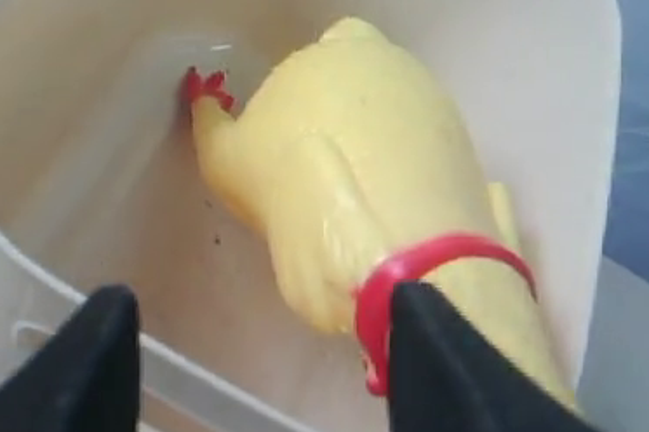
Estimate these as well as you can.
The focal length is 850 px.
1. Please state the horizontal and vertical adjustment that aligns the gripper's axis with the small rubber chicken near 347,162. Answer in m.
0.025 m right / 0.023 m down
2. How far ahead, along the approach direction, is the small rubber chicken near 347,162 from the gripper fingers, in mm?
~116 mm
